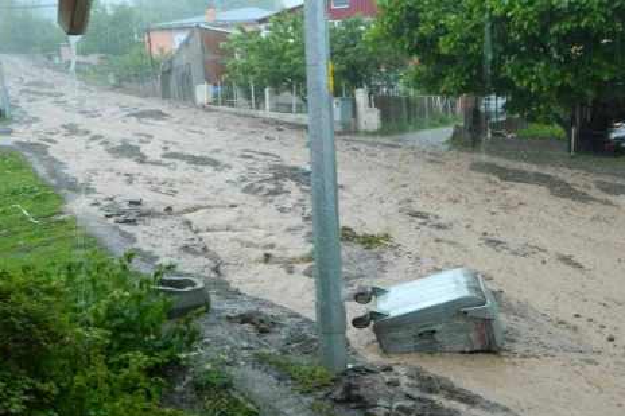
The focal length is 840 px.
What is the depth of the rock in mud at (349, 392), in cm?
614.8
